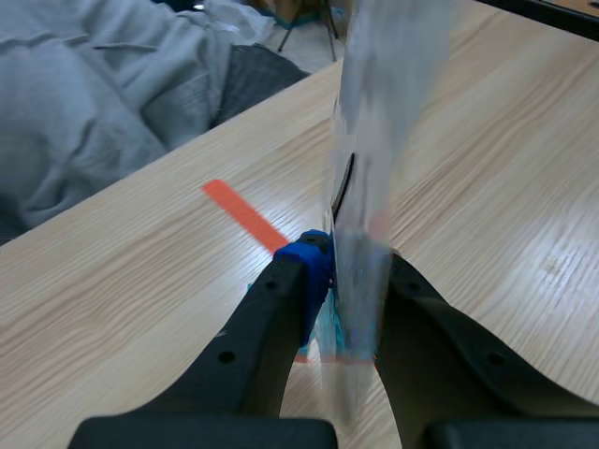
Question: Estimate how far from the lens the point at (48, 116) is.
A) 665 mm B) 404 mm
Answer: B) 404 mm

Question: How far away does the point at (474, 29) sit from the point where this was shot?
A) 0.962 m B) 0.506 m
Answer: B) 0.506 m

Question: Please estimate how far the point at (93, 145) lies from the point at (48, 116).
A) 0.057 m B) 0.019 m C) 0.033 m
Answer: A) 0.057 m

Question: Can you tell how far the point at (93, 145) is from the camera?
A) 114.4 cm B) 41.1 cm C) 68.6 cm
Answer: B) 41.1 cm

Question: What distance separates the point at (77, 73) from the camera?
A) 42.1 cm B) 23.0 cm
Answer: A) 42.1 cm

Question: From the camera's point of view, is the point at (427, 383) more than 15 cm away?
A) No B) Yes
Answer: A) No

